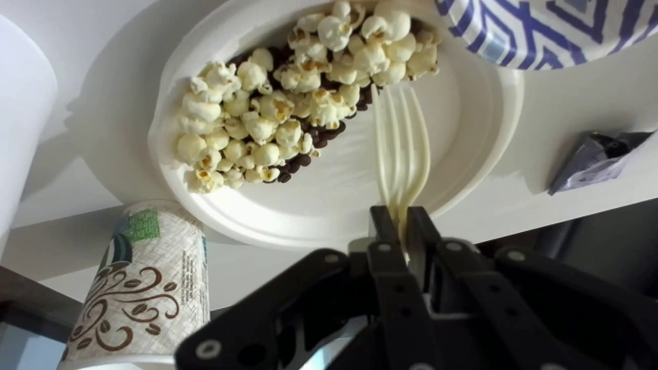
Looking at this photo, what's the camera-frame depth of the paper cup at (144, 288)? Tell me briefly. 21.9 cm from the camera.
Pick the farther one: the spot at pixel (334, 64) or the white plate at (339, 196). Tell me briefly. The white plate at (339, 196), it's more distant.
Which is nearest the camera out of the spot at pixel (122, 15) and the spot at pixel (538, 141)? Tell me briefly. The closer one is the spot at pixel (122, 15).
